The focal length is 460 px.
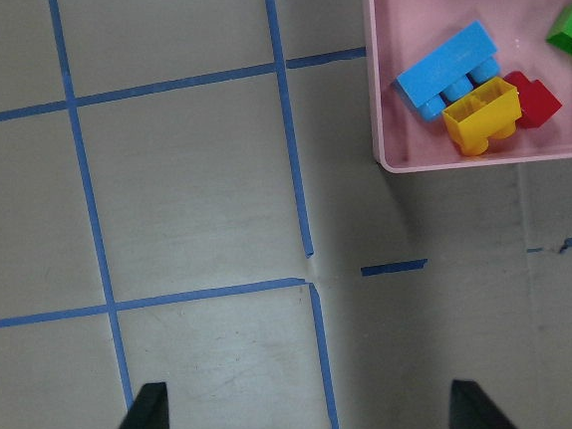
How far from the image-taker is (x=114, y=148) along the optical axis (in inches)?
20.60

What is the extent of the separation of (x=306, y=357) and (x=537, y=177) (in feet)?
1.06

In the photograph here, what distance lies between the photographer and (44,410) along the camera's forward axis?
0.56 metres

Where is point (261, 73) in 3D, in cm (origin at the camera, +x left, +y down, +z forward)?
(2.7, -15.5, 50.9)

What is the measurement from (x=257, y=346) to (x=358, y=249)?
0.16 metres

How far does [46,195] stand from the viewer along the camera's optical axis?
53.2 cm

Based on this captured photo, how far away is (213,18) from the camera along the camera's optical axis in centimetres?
50.5

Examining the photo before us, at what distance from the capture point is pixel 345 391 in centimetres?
53.8

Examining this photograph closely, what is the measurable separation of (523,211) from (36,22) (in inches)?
22.82

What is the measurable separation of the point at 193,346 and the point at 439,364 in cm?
28.5

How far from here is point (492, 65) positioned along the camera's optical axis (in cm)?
46.9

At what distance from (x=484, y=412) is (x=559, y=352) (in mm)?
485

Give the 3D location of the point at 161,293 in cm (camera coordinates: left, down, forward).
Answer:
(14.5, 9.2, 53.7)

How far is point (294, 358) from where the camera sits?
537 mm

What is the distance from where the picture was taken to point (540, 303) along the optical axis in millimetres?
518

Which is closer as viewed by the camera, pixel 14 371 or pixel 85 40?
pixel 85 40

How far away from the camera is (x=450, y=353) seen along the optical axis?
0.53 m

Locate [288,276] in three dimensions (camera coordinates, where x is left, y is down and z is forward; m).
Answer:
(-0.003, 0.071, 0.528)

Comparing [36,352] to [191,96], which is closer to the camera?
[191,96]

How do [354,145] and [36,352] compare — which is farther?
[36,352]

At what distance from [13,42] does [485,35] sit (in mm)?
508
